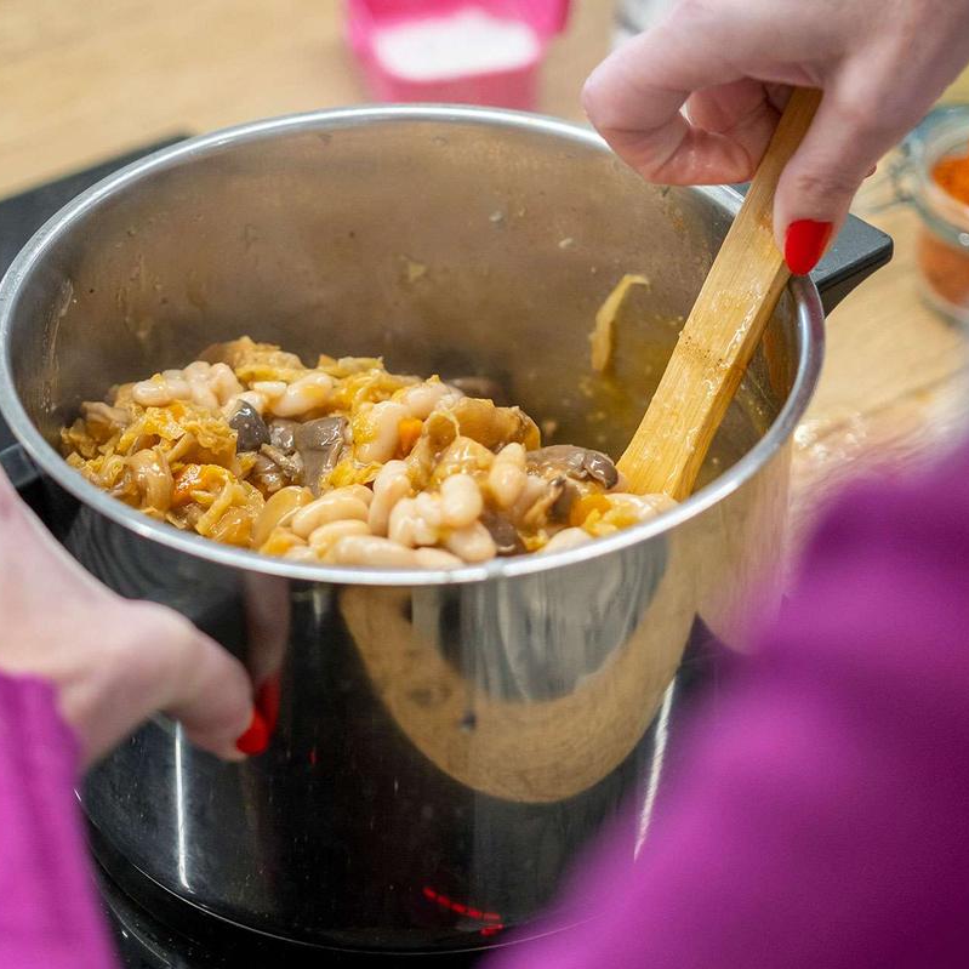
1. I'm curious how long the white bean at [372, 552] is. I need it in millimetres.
roughly 22 millimetres
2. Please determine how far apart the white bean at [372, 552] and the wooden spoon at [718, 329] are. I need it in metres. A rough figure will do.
roughly 0.12 metres
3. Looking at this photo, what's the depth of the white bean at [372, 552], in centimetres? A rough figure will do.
roughly 59 centimetres
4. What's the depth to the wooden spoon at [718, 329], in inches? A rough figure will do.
roughly 25 inches
